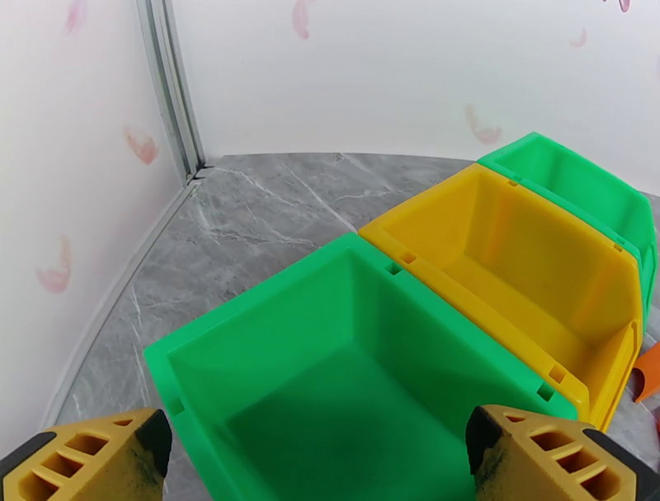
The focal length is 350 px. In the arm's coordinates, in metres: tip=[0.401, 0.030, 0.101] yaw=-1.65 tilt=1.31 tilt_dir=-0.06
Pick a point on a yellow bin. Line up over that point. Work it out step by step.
Yellow bin: at (537, 277)
Spot straight below the gripper: (335, 483)
Error right in the picture ≈ 0.151 m
Error up in the picture ≈ 0.114 m
Picture right, in the arm's axes = (cos(yaw), sin(yaw)) = (cos(-1.65), sin(-1.65)) = (-0.079, -0.997)
Picture up, in the arm's axes = (-sin(yaw), cos(yaw)) = (0.997, -0.079)
Move = error right × picture right + error up × picture up = 0.151 × (-0.079, -0.997) + 0.114 × (0.997, -0.079) = (0.102, -0.160) m
Target = tip + move = (0.401, 0.030) + (0.102, -0.160) = (0.503, -0.130) m
Length of the move = √(0.102² + (-0.160)²) = 0.190 m
Lined up before moving (within 0.02 m)? 0.190 ≥ 0.02, so no
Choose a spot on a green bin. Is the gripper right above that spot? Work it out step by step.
Green bin: at (333, 383)
Spot straight below the gripper: (335, 483)
Error right in the picture ≈ 0.000 m
Error up in the picture ≈ 0.063 m
Picture right, in the arm's axes = (cos(yaw), sin(yaw)) = (cos(-1.65), sin(-1.65)) = (-0.079, -0.997)
Picture up, in the arm's axes = (-sin(yaw), cos(yaw)) = (0.997, -0.079)
Move = error right × picture right + error up × picture up = 0.000 × (-0.079, -0.997) + 0.063 × (0.997, -0.079) = (0.063, -0.005) m
Target = tip + move = (0.401, 0.030) + (0.063, -0.005) = (0.464, 0.025) m
Length of the move = √(0.063² + (-0.005)²) = 0.063 m
Lined up (within 0.02 m)? 0.063 ≥ 0.02, so no
